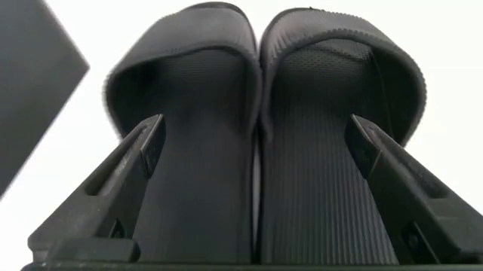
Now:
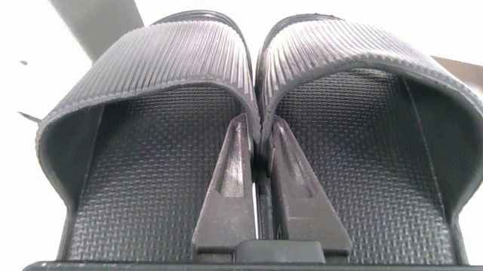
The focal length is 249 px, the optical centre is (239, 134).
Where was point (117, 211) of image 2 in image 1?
out of view
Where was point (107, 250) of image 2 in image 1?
out of view
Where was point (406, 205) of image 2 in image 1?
out of view
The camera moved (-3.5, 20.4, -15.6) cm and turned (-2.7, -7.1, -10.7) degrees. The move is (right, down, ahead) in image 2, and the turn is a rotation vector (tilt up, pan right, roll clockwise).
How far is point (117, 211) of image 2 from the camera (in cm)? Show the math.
Same point in image 1: out of view, so can't triangulate
Estimated depth ≈ 12.1 cm
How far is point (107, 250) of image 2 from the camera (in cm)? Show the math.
Same point in image 1: out of view, so can't triangulate
Estimated depth ≈ 11.5 cm
